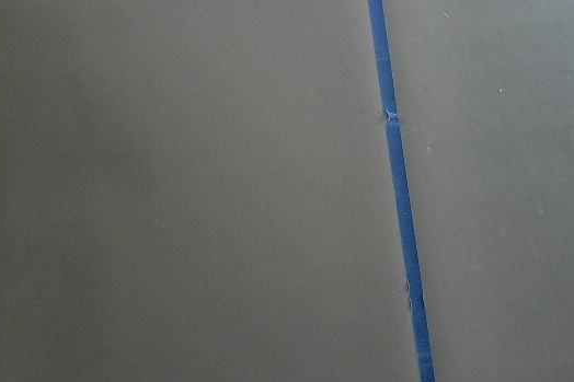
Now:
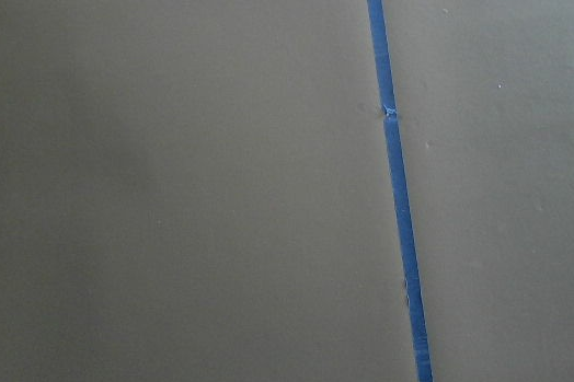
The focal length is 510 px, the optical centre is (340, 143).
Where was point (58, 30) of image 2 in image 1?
[63, 36]
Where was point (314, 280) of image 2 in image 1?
[317, 283]
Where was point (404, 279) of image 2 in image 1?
[406, 282]
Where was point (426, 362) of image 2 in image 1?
[429, 365]
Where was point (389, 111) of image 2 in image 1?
[390, 115]
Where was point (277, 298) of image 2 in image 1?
[280, 301]
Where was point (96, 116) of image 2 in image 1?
[101, 121]
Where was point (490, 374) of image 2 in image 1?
[492, 377]
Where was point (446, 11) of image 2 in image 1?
[447, 16]
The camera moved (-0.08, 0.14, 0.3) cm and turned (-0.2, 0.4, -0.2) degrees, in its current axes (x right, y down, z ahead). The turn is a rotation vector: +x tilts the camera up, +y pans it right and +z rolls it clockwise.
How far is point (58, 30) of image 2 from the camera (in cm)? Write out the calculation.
Same point in image 1: (63, 36)
Lens distortion: small
With the camera's turn undone = (63, 36) rotated by (0.2, -0.4, 0.2) degrees = (59, 33)
Shift in y = 33 - 30 = 3 px, too small to triangulate
Depth ≈ 35.8 cm
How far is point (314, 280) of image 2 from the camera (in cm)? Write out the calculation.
Same point in image 1: (317, 283)
Lens distortion: small
With the camera's turn undone = (317, 283) rotated by (0.2, -0.4, 0.2) degrees = (313, 281)
Shift in x = 313 - 314 = -1 px, too small to triangulate
Depth ≈ 35.2 cm
